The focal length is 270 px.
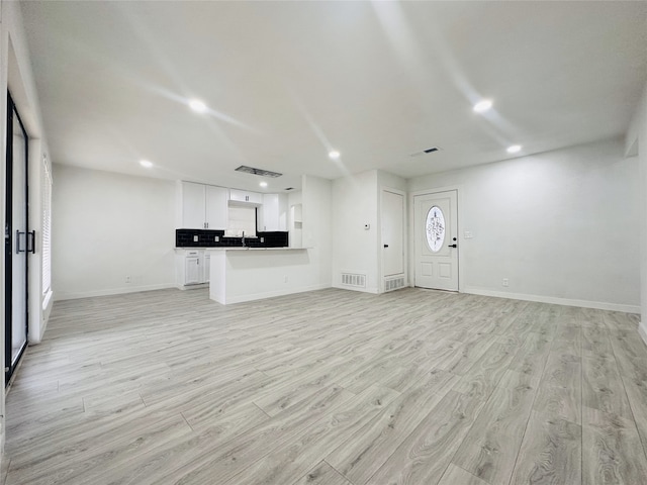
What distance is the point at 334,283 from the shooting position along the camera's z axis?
634 centimetres

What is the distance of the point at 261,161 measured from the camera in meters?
5.02

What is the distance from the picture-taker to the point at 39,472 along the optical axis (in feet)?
3.97

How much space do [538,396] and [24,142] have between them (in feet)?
16.6

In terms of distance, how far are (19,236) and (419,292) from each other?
5.82 m

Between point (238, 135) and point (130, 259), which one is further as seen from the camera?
point (130, 259)

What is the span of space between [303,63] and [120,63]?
1.55m

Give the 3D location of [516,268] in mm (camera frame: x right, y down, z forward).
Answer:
(3454, 462, 4805)

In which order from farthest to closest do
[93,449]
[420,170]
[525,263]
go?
[420,170] > [525,263] > [93,449]

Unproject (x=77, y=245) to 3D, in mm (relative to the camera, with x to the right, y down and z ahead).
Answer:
(-4881, 50, 5312)

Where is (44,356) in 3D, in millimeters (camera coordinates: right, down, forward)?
(-2611, 1066, 2512)

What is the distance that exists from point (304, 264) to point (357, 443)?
4.59 m

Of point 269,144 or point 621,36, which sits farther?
point 269,144

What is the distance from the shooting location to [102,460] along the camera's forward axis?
1.28 metres

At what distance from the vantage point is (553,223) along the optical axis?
4.45m

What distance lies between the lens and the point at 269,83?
8.50 feet

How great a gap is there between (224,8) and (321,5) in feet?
2.10

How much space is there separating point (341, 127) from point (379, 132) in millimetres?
579

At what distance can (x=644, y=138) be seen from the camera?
9.07 ft

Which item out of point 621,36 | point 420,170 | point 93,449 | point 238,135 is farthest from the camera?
point 420,170

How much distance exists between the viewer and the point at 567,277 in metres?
4.33

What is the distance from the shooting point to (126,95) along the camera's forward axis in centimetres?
277

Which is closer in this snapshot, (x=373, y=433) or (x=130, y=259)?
(x=373, y=433)
